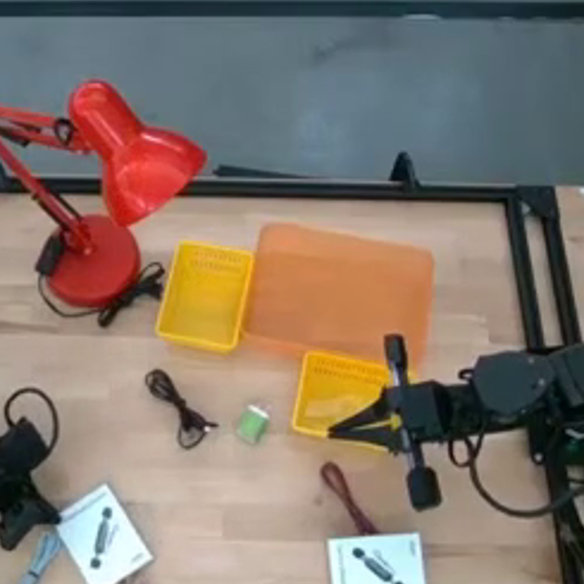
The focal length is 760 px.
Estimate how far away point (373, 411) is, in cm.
82.1
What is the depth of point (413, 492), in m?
0.774
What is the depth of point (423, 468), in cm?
77.9
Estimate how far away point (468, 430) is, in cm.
79.4
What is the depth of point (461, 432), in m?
0.797
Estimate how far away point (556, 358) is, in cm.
78.4
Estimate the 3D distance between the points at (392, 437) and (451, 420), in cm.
6.3
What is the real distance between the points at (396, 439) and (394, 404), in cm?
3.8
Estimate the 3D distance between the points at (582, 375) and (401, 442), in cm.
19.4
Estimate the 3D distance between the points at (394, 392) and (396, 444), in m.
0.055
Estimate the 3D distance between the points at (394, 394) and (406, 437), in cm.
4.8
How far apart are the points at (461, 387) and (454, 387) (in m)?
0.012
